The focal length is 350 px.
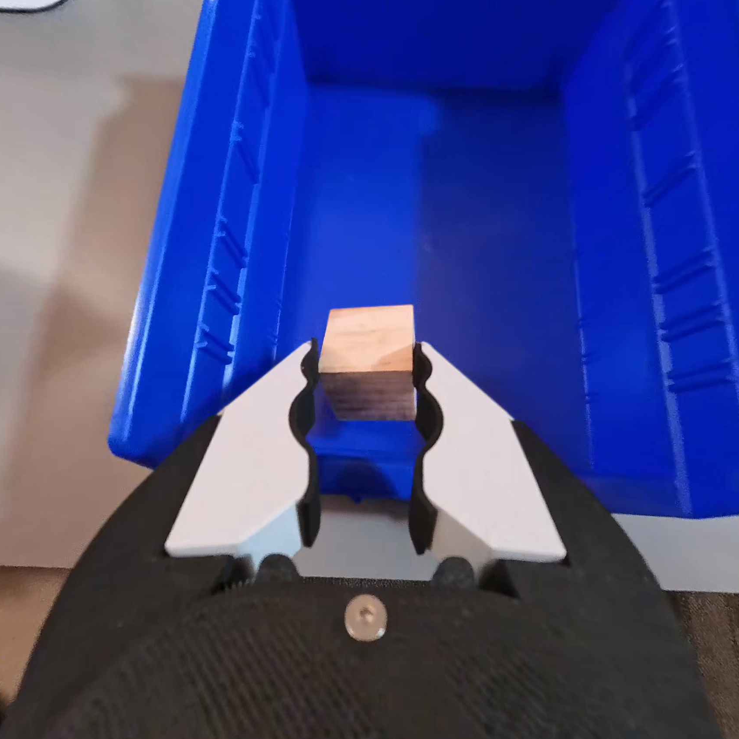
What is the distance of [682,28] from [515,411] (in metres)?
0.195

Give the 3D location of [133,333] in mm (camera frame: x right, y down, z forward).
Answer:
(-71, -11, 105)

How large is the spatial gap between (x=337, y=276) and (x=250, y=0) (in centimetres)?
13.0

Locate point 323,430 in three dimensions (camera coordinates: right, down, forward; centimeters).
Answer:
(-2.6, 3.5, 19.8)

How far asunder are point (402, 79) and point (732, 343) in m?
0.257

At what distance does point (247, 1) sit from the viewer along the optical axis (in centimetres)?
16.2

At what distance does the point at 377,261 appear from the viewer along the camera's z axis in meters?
0.223

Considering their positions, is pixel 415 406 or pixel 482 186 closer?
pixel 415 406

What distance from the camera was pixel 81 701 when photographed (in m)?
0.042

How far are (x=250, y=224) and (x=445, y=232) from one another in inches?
4.86

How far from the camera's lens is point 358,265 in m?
0.223

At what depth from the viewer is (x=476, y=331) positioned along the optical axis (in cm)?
21.4

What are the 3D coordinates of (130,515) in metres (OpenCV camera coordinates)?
(-0.046, 0.028, 0.067)

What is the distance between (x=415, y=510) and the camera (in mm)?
82

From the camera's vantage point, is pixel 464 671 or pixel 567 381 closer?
pixel 464 671

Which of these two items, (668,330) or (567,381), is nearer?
(668,330)

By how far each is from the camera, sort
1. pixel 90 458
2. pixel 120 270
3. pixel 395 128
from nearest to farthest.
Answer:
pixel 90 458 < pixel 120 270 < pixel 395 128

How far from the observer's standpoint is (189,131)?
0.124m

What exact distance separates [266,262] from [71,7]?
0.286 m

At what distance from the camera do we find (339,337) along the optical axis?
0.149 meters

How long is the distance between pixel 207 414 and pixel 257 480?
0.247 feet

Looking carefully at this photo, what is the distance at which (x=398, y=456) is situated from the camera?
0.169 metres

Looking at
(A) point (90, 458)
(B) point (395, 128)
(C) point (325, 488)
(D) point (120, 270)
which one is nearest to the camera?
(C) point (325, 488)
